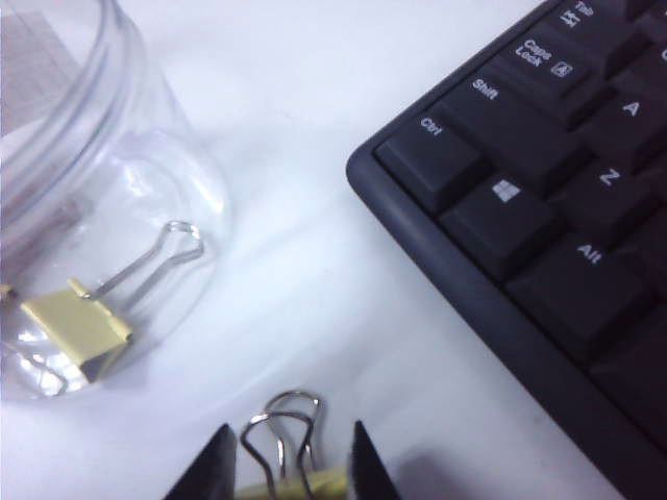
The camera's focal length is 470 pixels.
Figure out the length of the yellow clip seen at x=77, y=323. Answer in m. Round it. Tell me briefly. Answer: Physically, the yellow clip seen at x=77, y=323 is about 0.03 m in length.
